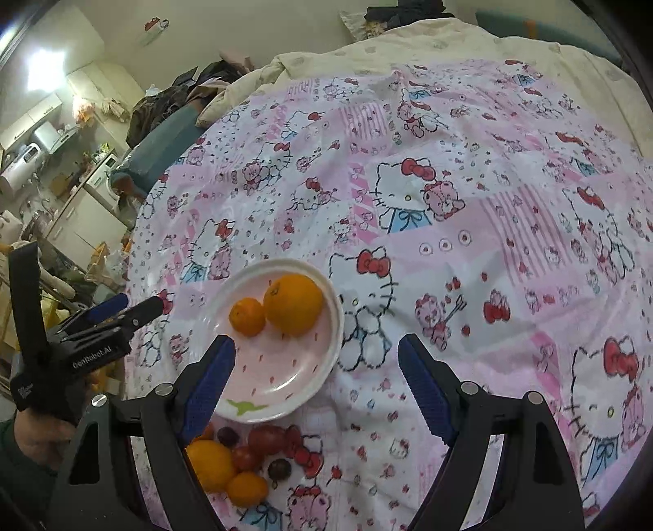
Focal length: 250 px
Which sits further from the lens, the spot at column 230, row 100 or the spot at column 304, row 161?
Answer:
spot at column 230, row 100
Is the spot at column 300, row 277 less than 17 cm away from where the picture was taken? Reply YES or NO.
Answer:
NO
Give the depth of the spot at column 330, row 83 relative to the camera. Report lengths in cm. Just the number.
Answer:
56.0
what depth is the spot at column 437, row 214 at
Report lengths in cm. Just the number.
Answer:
26.0
